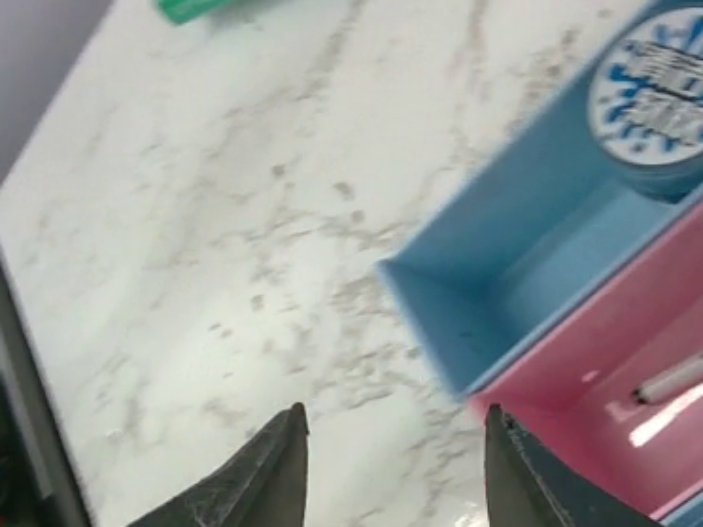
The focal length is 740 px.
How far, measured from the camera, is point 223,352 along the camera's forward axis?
1.586 feet

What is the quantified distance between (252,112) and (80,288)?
0.707 ft

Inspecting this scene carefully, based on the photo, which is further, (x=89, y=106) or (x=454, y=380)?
(x=89, y=106)

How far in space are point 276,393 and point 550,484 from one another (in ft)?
1.176

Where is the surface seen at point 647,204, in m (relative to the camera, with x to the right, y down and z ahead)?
(0.131, -0.026, 0.321)

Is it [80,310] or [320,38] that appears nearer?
[320,38]

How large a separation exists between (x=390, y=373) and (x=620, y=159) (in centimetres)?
18.2

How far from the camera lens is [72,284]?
619 millimetres

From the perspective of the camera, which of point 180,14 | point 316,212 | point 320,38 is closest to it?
point 316,212

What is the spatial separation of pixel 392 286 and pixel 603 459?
0.119 meters

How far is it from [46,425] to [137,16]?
0.343 m

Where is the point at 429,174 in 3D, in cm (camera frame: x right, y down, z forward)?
(4.3, -4.8, 40.7)

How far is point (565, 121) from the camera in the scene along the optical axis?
0.971 ft

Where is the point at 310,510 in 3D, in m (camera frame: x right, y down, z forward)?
(-0.023, 0.139, 0.408)

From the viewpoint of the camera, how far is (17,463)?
23.64 inches

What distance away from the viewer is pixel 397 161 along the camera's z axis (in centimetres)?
42.4

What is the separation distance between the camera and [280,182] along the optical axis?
48.3 centimetres

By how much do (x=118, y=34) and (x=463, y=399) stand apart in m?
0.506

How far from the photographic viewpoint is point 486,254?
0.341 m

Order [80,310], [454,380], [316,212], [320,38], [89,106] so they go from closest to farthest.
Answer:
1. [454,380]
2. [316,212]
3. [320,38]
4. [80,310]
5. [89,106]

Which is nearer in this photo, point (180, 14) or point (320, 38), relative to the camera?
point (320, 38)

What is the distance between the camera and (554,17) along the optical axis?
1.240ft

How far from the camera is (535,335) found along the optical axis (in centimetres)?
26.3
